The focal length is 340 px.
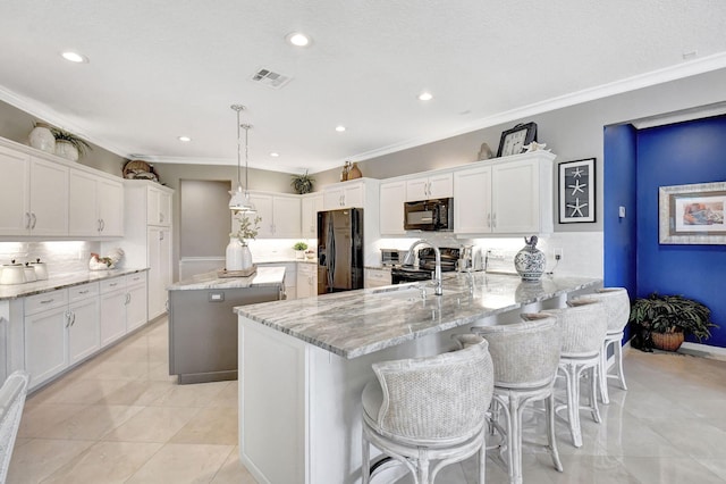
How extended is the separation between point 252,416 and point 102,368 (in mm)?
2692

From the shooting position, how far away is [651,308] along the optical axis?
386 centimetres

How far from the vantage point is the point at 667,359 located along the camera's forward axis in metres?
3.70

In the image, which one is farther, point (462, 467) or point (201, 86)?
point (201, 86)

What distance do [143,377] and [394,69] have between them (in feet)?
12.0

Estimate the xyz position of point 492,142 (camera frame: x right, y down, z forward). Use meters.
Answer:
(1.56, -1.20, 4.15)

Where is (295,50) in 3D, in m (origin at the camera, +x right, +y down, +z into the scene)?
(-0.51, -1.44, 2.59)

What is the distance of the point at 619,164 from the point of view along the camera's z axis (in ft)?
12.0

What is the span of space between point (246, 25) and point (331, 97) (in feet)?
4.16

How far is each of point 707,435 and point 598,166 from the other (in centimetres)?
229

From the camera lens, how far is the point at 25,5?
6.81 feet

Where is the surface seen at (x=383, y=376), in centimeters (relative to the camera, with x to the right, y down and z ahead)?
(8, 49, 126)

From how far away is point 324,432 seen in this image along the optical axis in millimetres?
1540

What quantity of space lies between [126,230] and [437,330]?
5.12m

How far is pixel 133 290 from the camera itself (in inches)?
183

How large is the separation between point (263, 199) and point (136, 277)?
2424 millimetres

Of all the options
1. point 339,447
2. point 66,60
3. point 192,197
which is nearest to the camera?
point 339,447

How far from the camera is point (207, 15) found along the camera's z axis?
7.15 ft

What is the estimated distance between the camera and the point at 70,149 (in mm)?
3852

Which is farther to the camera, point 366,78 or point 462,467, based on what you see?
point 366,78

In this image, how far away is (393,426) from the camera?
4.29 ft

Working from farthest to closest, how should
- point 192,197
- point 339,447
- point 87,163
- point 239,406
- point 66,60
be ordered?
point 192,197
point 87,163
point 66,60
point 239,406
point 339,447
